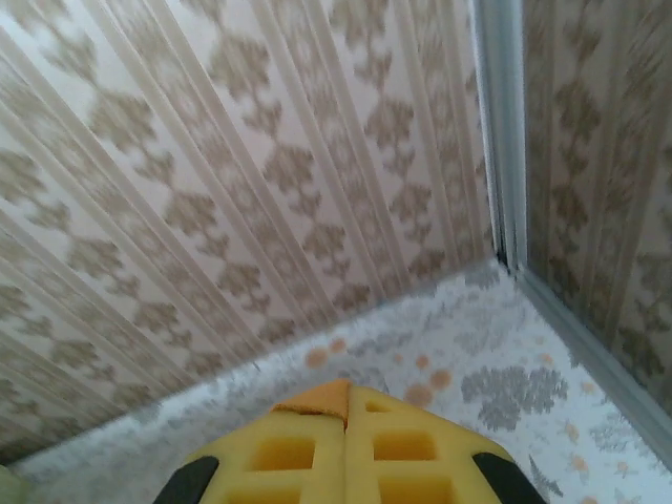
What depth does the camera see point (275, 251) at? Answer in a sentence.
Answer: I'd say 604 millimetres.
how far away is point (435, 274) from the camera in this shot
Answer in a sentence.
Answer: I'd say 718 millimetres.
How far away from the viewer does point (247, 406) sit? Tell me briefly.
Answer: Approximately 646 millimetres.
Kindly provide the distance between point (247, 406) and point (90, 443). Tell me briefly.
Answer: Best guess: 296 millimetres.
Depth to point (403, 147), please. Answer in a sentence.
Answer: That's 552 millimetres.
